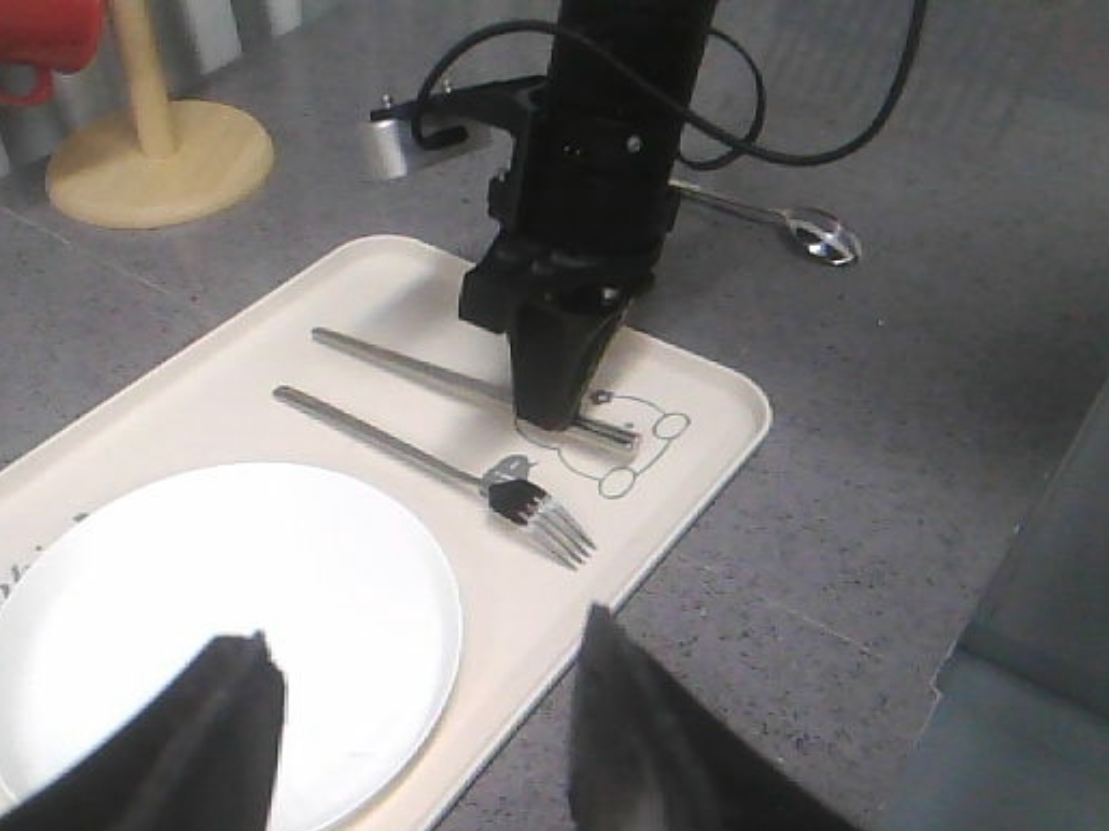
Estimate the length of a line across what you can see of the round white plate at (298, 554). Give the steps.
Real size ≈ 17.9 cm
Opposite edges: (9, 601), (450, 691)
Size in the image = √((450 − 9)² + (691 − 601)²) = 450 px
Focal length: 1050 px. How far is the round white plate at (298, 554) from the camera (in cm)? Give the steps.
Depth = focal length × real size ÷ size in the image = 1050 × 17.9 ÷ 450 = 41.8 cm
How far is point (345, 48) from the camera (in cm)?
82.9
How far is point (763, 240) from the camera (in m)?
0.609
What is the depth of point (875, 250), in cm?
59.4
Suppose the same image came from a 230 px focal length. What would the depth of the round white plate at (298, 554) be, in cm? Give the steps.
Depth = focal length × real size ÷ size in the image = 230 × 17.9 ÷ 450 = 9.1 cm
